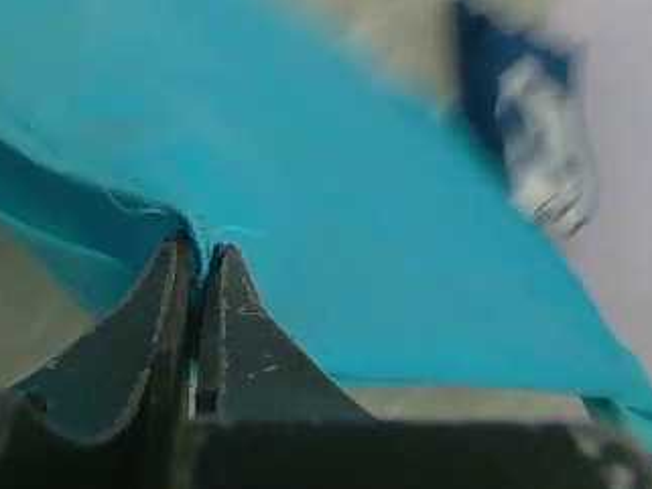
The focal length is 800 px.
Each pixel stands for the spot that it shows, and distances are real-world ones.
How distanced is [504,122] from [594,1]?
0.258 m

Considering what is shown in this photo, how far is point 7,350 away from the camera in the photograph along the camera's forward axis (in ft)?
1.239

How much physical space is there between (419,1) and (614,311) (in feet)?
1.292

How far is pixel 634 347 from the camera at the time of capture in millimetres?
876

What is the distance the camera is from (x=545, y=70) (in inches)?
33.99

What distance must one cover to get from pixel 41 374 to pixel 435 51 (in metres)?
0.720

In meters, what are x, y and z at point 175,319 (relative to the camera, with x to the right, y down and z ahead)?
(-0.020, 0.010, 0.106)

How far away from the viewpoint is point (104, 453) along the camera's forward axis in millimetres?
46

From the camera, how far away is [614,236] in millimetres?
890

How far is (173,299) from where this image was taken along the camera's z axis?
0.369 ft

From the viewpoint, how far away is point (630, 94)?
0.885 meters

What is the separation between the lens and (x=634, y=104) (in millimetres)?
882

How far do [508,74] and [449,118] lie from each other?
7.7 cm

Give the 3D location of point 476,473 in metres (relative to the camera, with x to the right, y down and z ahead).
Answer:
(0.006, 0.009, 0.034)

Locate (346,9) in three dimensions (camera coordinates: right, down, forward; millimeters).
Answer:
(17, -196, 651)

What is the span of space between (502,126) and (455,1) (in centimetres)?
15.1

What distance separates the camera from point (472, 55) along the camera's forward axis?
77.9cm
